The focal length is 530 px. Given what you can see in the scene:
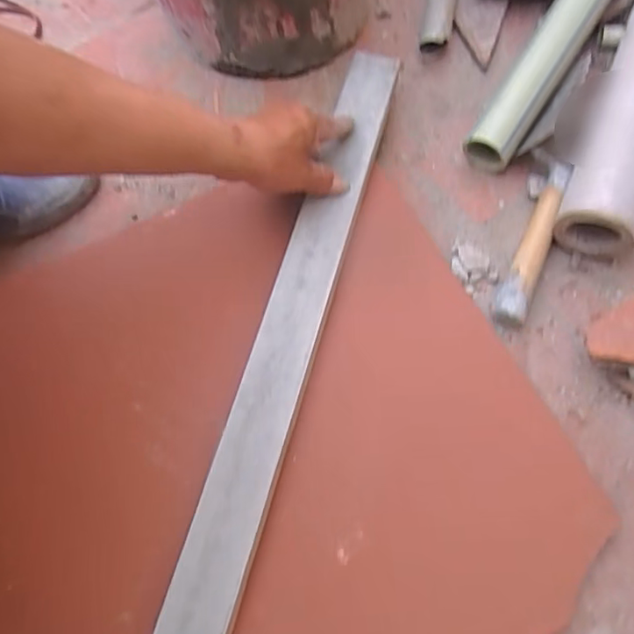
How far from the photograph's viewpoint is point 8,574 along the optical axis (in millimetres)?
441

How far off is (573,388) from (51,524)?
46.5 cm

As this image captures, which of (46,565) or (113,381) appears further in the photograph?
(113,381)

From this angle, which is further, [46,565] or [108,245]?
[108,245]

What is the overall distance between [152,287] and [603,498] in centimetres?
44.4

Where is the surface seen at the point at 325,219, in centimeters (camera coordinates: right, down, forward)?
(1.0, -9.0, 50.1)

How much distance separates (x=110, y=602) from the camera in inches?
16.61

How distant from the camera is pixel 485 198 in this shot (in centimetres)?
55.4

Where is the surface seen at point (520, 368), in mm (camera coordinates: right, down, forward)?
(191, 49, 483)

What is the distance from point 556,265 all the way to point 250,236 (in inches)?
11.88

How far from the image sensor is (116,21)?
2.345 feet

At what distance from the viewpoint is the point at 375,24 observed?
669 mm

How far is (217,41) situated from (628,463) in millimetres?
593

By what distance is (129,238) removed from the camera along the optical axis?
0.55m

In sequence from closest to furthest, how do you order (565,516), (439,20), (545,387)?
(565,516)
(545,387)
(439,20)

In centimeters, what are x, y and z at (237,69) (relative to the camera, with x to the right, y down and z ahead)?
(-8.8, -28.3, 63.4)

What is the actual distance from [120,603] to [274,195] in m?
0.37

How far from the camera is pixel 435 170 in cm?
57.8

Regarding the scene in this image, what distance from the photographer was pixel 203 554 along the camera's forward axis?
0.41 meters

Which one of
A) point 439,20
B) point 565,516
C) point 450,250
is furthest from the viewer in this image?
point 439,20

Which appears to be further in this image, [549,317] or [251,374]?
[549,317]

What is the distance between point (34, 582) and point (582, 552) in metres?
0.43

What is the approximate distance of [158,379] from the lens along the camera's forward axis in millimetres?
489
